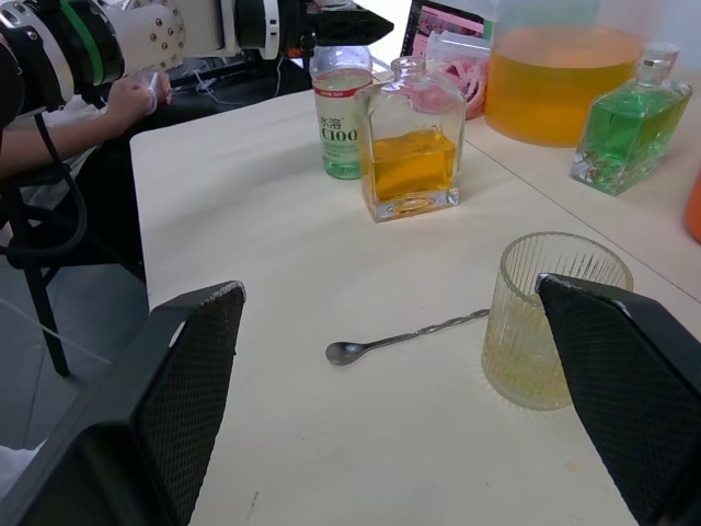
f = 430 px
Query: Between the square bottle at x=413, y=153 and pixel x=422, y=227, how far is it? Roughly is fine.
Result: 7cm.
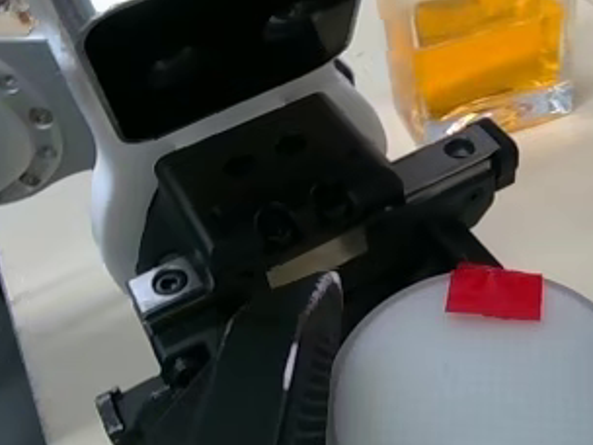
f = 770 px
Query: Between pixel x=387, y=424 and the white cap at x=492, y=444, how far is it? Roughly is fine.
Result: 1cm.
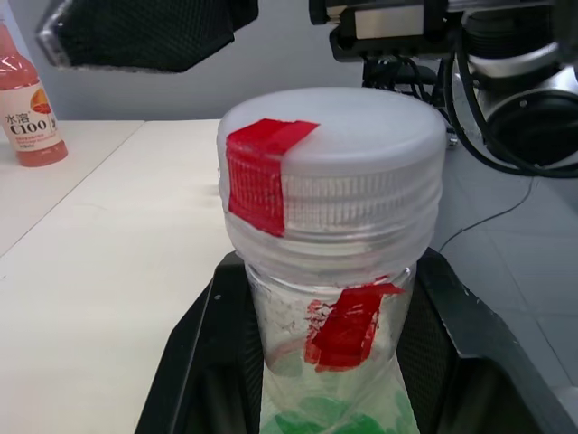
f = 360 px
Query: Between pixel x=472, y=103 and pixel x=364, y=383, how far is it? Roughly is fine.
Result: 23cm.
